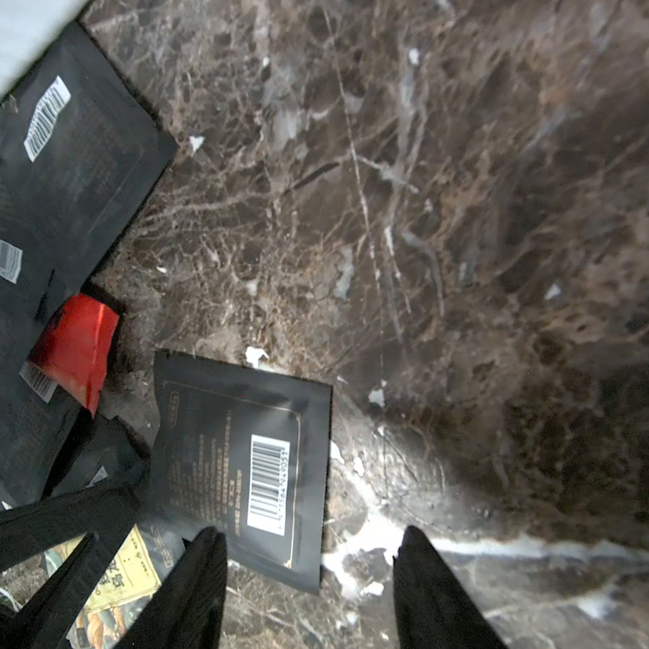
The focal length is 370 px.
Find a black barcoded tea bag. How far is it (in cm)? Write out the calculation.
Location: (239, 459)
Edge pixels: (230, 556), (244, 367)
Size in the image = √((244 - 230)² + (556 - 367)²) = 190 px
Actual size ≈ 8.3 cm
Depth = focal length × actual size / size in the image = 370 × 8.3 / 190 = 16.2 cm
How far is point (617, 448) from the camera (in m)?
0.091
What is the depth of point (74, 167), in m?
0.158
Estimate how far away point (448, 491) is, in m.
0.113
